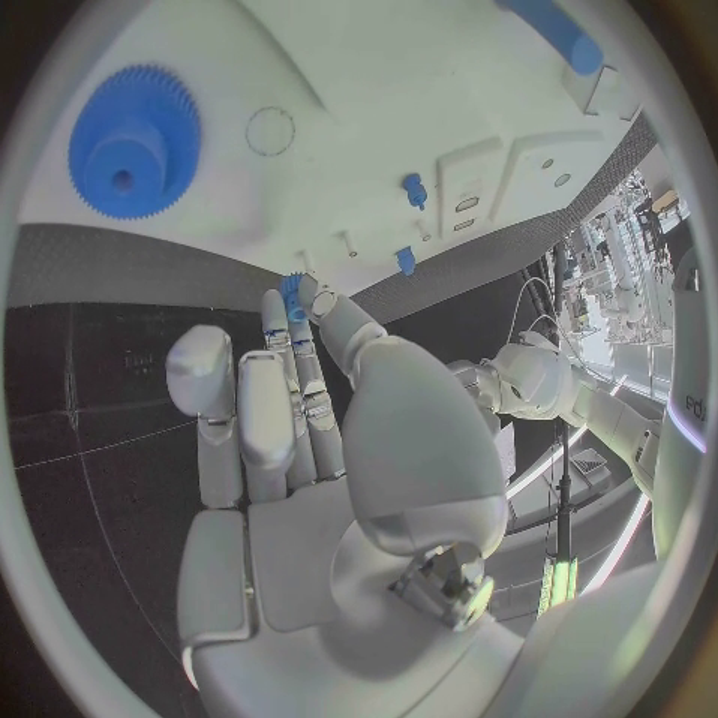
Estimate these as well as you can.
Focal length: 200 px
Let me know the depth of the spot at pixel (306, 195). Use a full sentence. The depth at the spot at pixel (306, 195) is 114 mm.
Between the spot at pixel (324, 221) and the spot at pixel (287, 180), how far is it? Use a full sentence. The distance from the spot at pixel (287, 180) to the spot at pixel (324, 221) is 50 mm.
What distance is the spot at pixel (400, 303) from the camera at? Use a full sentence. The camera sees the spot at pixel (400, 303) at a depth of 521 mm.
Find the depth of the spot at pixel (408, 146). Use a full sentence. Along the camera's viewing axis, the spot at pixel (408, 146) is 96 mm out.
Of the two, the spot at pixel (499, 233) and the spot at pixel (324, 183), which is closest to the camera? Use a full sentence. Between the spot at pixel (324, 183) and the spot at pixel (499, 233), the nearer to the camera turns out to be the spot at pixel (324, 183).
